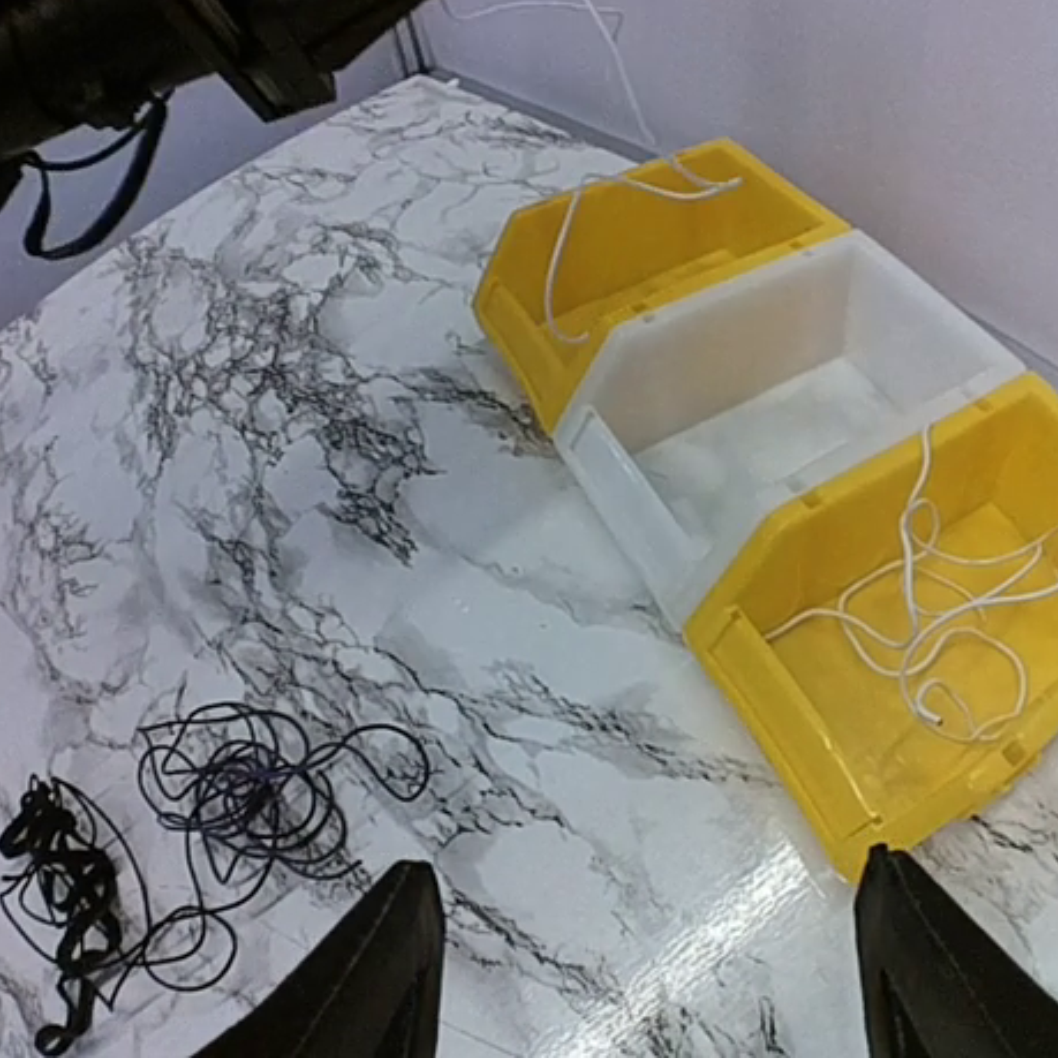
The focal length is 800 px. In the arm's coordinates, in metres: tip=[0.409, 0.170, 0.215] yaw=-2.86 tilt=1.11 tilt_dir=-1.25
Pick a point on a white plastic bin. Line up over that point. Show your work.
White plastic bin: pixel (718, 406)
Going straight down, the gripper lands at: (689, 980)
Error right in the image ≈ 0.025 m
Error up in the image ≈ 0.269 m
Image right, in the arm's axes = (cos(yaw), sin(yaw)) = (cos(-2.86), sin(-2.86)) = (-0.961, -0.278)
Image up, in the arm's axes = (-sin(yaw), cos(yaw)) = (0.278, -0.961)
Move = error right × image right + error up × image up = 0.025 × (-0.961, -0.278) + 0.269 × (0.278, -0.961) = (0.051, -0.265) m
Target = tip + move = (0.409, 0.170) + (0.051, -0.265) = (0.460, -0.095) m
Distance to move = √(0.051² + (-0.265)²) = 0.270 m
Lined up before the move (within 0.02 m)? 0.270 ≥ 0.02, so no
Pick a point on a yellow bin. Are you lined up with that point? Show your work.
Yellow bin: pixel (1019, 464)
Going straight down, the gripper lands at: (689, 980)
Error right in the image ≈ 0.157 m
Error up in the image ≈ 0.196 m
Image right, in the arm's axes = (cos(yaw), sin(yaw)) = (cos(-2.86), sin(-2.86)) = (-0.961, -0.278)
Image up, in the arm's axes = (-sin(yaw), cos(yaw)) = (0.278, -0.961)
Move = error right × image right + error up × image up = 0.157 × (-0.961, -0.278) + 0.196 × (0.278, -0.961) = (-0.096, -0.232) m
Target = tip + move = (0.409, 0.170) + (-0.096, -0.232) = (0.313, -0.062) m
Distance to move = √((-0.096)² + (-0.232)²) = 0.251 m
Lined up (within 0.02 m)? 0.251 ≥ 0.02, so no
